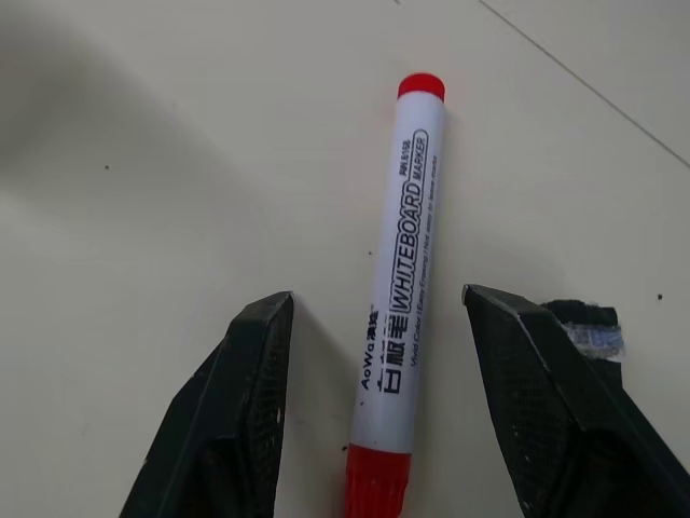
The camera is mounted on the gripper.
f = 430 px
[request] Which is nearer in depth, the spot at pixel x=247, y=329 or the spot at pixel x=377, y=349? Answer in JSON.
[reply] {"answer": "spot at pixel x=247, y=329"}
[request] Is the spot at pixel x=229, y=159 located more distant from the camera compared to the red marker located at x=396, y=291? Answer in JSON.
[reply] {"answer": true}
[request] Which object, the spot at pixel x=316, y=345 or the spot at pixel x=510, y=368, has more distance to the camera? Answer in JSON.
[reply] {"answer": "spot at pixel x=316, y=345"}
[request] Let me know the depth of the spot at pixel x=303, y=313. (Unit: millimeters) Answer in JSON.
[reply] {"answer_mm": 112}
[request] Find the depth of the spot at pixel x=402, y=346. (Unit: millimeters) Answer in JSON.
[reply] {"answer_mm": 99}
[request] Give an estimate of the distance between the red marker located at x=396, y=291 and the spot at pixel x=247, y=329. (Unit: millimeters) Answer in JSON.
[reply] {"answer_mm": 39}
